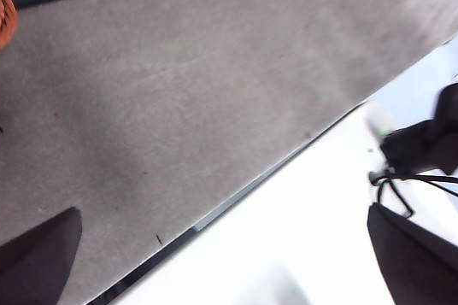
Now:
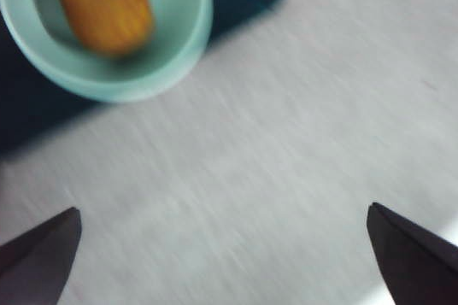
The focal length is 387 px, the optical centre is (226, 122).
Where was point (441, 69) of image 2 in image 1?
[310, 21]
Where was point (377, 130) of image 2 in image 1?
[275, 47]
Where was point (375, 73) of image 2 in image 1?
[269, 13]
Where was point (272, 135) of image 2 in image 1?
[203, 35]
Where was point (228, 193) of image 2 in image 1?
[174, 65]
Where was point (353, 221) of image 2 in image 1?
[266, 103]
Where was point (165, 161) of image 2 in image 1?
[126, 35]
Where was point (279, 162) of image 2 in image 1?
[210, 53]
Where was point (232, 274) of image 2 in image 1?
[180, 123]
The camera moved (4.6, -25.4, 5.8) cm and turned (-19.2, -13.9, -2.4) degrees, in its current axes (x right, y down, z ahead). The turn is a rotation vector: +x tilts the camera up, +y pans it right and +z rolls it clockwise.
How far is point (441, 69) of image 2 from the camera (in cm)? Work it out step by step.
Match in image 1: (310, 21)
Lens distortion: small
Corrected for the turn = (310, 21) rotated by (19.2, 13.9, 2.4) degrees = (451, -151)
Parallax in y = -151 - 69 = -220 px
Pixels from centre = -151 - 122 = -273 px
Depth = (focal length * move down - pixels from centre * move ahead) / parallax = (387 * (-25.4) - (-273) * 5.8) / (-220) = (-9829.8 - (-1583.4)) / (-220) = -8246.4 / (-220) = 37.5 cm
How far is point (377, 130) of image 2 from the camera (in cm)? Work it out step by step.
Match in image 1: (275, 47)
Lens distortion: small
Corrected for the turn = (275, 47) rotated by (19.2, 13.9, 2.4) degrees = (398, -110)
Parallax in y = -110 - 130 = -240 px
Pixels from centre = -110 - 122 = -232 px
Depth = (focal length * move down - pixels from centre * move ahead) / parallax = (387 * (-25.4) - (-232) * 5.8) / (-240) = (-9829.8 - (-1345.6)) / (-240) = -8484.2 / (-240) = 35.4 cm
